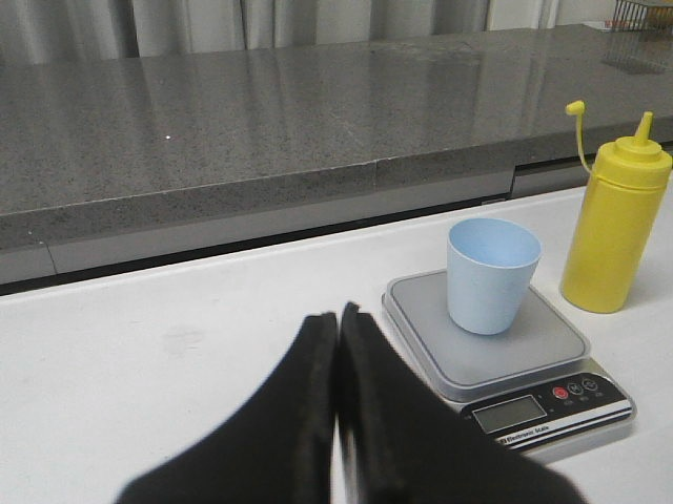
1. Ranking pixel (3, 64) and pixel (404, 280) by distance from the camera, which comes out farther?
Pixel (3, 64).
2. Is pixel (466, 66) nearer the camera than pixel (190, 204), or is it the reverse?
Pixel (190, 204).
3. Pixel (608, 236): more than 30 cm from the lens or not? True or false?
True.
4. If I'm looking through this camera, how far away is pixel (461, 452)? Round it.
7 cm.
5. how far away is pixel (206, 64) from the camera in this shot
Round it.
101 cm.
